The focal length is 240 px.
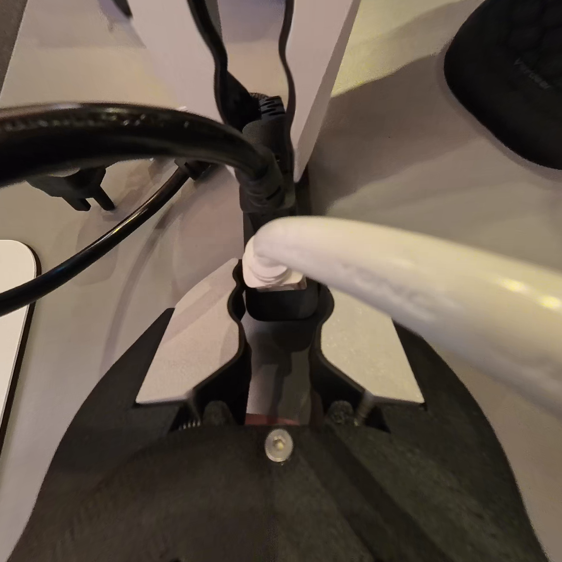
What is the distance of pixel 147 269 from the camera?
0.16 metres

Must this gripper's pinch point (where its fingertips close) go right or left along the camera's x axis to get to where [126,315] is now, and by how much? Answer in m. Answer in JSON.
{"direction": "left", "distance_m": 0.103}

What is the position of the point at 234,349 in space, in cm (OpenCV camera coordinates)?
(-1.5, 2.2, 7.4)

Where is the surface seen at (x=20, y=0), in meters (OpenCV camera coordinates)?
(-0.252, -0.271, 0.227)

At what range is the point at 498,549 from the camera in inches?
1.46

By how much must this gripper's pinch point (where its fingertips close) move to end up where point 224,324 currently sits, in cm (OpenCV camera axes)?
(-2.0, 2.6, -5.9)

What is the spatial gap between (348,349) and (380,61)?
202 millimetres

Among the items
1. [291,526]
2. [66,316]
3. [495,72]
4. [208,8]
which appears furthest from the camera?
[66,316]

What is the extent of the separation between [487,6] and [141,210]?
0.24 metres

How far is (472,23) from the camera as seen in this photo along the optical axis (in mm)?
143

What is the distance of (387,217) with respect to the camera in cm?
14.5

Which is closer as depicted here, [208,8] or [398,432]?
[398,432]

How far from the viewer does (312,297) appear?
0.377ft

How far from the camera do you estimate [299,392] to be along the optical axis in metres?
0.13

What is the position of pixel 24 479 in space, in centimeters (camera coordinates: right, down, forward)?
(-15.9, 12.2, 14.6)

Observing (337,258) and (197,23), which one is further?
(197,23)

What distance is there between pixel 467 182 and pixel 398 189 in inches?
1.57

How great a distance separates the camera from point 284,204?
0.10 m

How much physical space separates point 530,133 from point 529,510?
194 mm

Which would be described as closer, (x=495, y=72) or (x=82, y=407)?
(x=82, y=407)

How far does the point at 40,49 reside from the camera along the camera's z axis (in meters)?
0.21

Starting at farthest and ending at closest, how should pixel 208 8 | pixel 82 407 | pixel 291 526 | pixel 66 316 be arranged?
1. pixel 66 316
2. pixel 208 8
3. pixel 82 407
4. pixel 291 526

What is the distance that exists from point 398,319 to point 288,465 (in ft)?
0.12

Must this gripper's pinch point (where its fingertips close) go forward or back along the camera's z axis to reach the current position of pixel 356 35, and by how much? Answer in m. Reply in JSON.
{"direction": "forward", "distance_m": 0.028}

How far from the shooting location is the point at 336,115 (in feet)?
0.53

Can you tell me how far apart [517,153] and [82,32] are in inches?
13.94

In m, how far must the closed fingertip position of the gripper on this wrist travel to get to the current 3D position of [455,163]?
0.12
